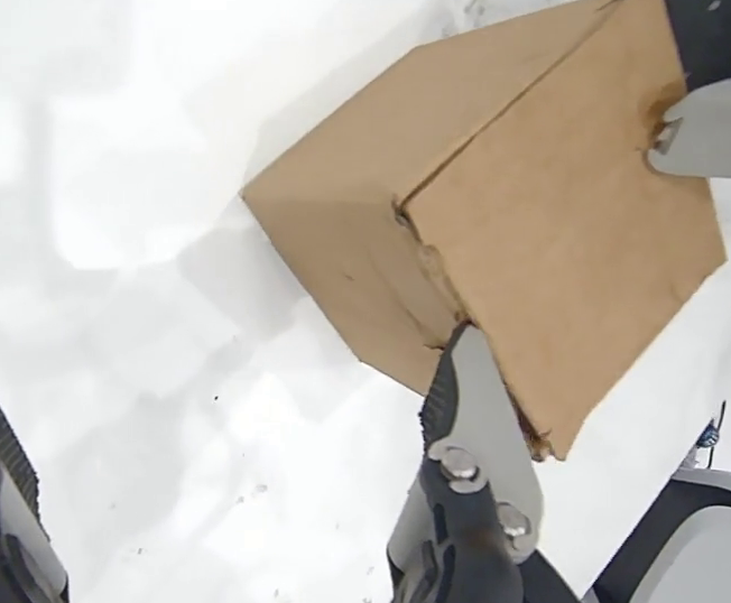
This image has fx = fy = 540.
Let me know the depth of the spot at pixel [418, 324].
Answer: Close to 5.5 inches.
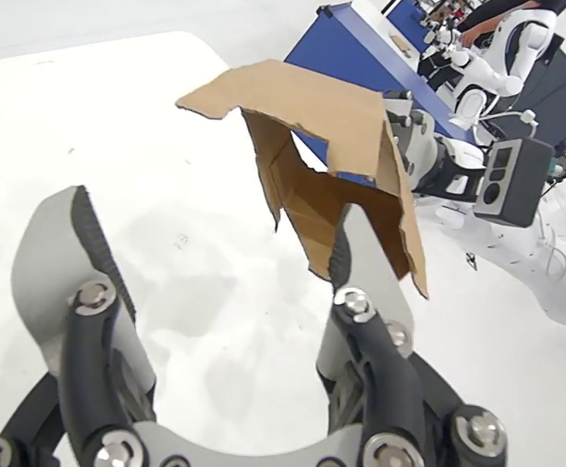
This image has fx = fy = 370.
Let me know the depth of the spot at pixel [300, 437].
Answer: Close to 16.4 inches.
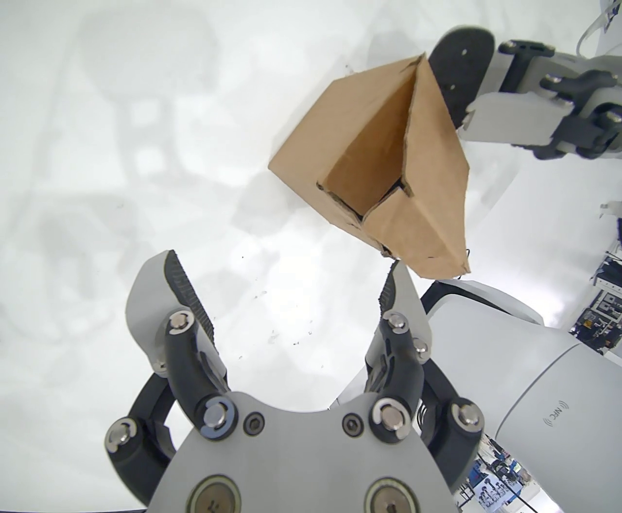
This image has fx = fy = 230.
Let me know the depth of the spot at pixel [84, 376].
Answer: Close to 7.3 inches.
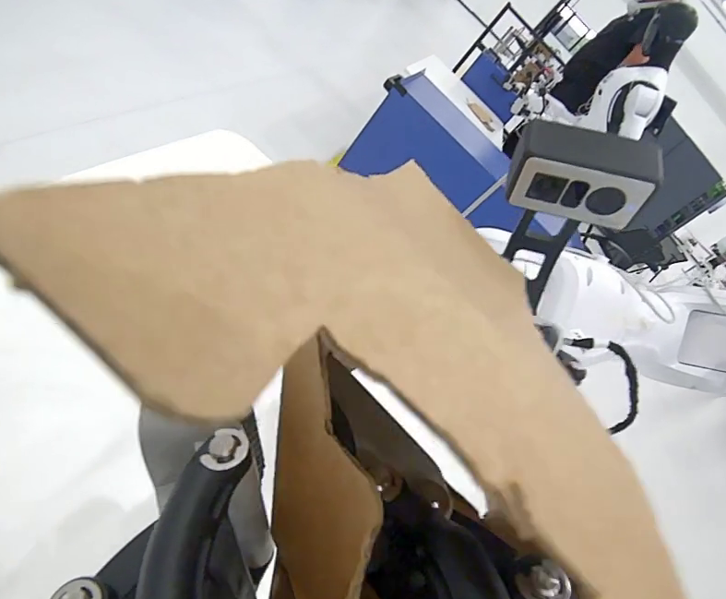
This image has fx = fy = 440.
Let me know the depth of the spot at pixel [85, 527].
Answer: Close to 10.6 inches.
